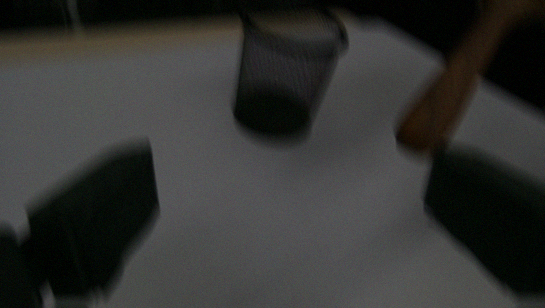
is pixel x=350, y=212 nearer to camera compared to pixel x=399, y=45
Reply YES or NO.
YES
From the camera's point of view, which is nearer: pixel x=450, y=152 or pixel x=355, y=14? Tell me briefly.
Pixel x=450, y=152 is closest.
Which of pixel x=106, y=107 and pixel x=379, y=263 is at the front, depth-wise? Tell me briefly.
That would be pixel x=379, y=263.
